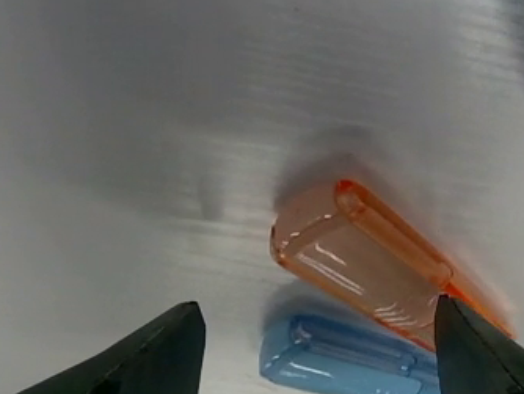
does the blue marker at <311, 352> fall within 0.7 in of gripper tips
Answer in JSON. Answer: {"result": false}
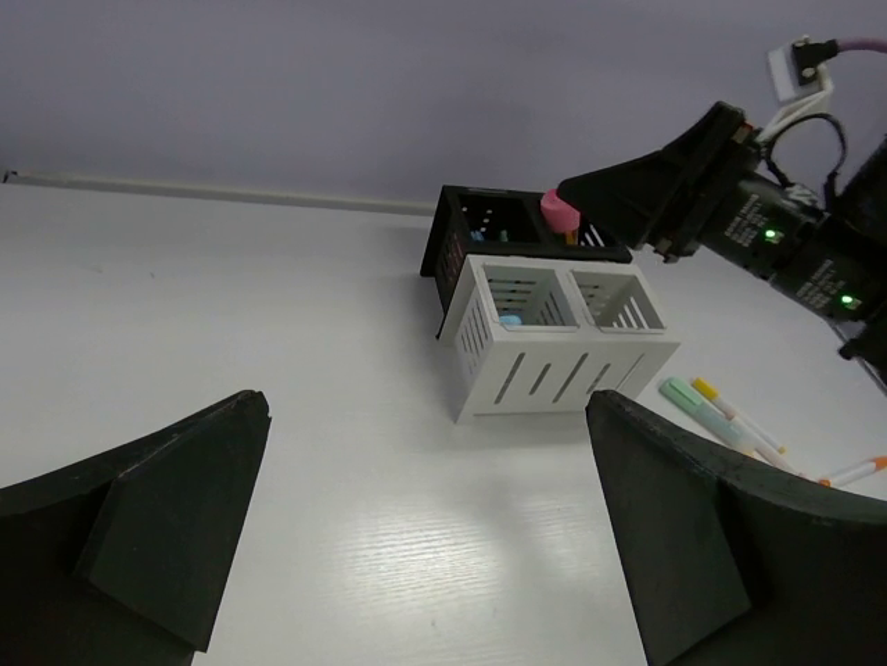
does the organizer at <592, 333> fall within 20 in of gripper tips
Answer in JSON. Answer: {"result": true}
